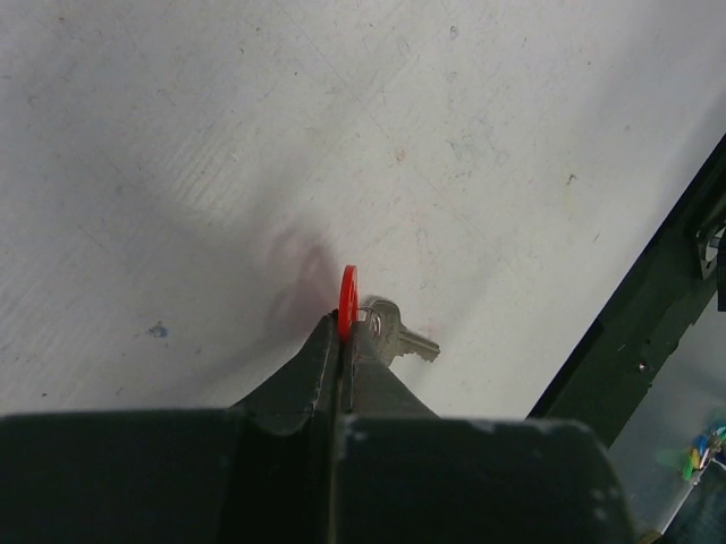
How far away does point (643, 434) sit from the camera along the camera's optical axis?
423 mm

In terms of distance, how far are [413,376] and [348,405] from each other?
0.404 ft

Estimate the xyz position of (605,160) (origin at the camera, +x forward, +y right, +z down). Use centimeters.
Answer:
(22.3, 12.3, -5.9)

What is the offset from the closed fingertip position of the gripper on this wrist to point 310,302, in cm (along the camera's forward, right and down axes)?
(0.3, -1.2, -0.9)

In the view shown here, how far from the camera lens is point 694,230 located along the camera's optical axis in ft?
1.005

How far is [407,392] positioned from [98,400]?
0.301 ft

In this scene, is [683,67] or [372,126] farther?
[683,67]

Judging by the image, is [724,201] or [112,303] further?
[724,201]

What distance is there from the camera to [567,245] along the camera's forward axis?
230mm

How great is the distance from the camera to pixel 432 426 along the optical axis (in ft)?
0.109

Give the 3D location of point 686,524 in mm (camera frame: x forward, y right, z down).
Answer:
(922, 682, 517)

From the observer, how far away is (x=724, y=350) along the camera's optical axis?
483 millimetres

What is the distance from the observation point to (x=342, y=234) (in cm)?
15.0

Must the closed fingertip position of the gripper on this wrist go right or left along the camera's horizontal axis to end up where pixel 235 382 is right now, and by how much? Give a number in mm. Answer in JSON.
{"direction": "left", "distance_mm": 36}

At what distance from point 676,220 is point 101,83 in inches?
13.22

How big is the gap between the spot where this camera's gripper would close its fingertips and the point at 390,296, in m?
0.030

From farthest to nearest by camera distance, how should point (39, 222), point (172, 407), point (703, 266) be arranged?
point (703, 266), point (172, 407), point (39, 222)

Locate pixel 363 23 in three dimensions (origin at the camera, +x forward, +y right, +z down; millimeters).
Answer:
(129, 1, -74)

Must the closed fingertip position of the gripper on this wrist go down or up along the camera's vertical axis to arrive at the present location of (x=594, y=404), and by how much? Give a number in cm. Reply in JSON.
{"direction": "down", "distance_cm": 7.6}

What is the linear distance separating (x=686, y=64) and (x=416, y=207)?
190mm

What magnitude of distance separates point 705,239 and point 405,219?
0.272 metres

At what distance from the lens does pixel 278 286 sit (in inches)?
5.64

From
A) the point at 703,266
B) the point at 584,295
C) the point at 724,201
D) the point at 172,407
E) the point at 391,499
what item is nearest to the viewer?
the point at 391,499

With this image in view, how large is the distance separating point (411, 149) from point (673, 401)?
0.440m

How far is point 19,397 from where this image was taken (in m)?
0.113

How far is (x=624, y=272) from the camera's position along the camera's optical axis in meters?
0.279

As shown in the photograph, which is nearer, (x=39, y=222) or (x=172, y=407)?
(x=39, y=222)
